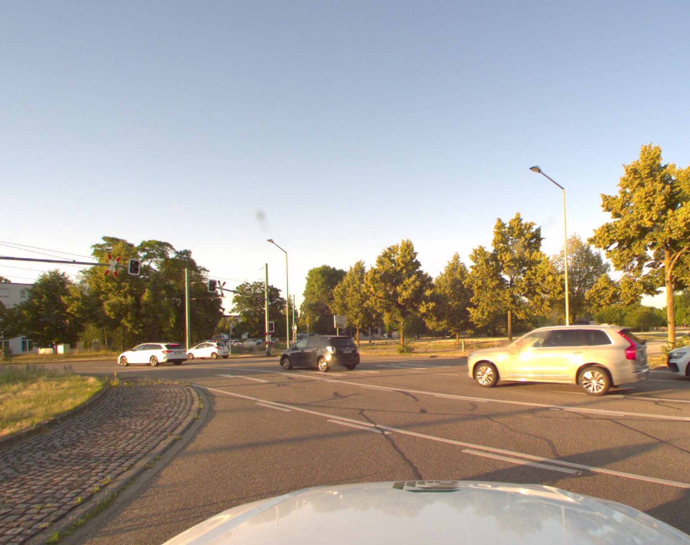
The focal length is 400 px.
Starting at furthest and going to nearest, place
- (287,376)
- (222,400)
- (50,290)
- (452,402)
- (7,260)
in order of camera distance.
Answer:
(50,290) > (7,260) > (287,376) > (222,400) > (452,402)

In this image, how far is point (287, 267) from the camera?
39.6 meters

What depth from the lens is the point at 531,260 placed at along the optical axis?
952 inches

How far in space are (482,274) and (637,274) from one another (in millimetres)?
8532

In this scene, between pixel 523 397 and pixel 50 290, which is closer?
pixel 523 397

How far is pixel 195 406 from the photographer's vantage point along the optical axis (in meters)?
9.17

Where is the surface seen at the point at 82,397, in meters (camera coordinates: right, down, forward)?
(-5.69, 2.81, 9.89)

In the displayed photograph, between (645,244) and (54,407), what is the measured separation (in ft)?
70.8

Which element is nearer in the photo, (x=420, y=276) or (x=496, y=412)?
(x=496, y=412)

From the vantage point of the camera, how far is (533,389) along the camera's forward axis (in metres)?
9.85

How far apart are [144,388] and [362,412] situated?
8092 mm

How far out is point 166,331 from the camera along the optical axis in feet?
205

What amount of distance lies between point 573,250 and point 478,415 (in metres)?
28.2

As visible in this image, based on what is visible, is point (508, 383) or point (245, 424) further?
point (508, 383)

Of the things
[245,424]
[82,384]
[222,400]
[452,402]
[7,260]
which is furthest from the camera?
[7,260]

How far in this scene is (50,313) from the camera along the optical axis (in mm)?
51828

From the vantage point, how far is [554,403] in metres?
7.74

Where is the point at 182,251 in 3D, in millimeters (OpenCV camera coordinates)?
(-19558, -2250, 55923)

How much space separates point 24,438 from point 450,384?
9.18 m

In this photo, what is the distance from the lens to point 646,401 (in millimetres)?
7438

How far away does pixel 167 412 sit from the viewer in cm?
832

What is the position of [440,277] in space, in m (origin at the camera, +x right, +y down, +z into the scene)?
(9.83, 0.48, 39.72)

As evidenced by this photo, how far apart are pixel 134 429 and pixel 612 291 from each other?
2051 cm
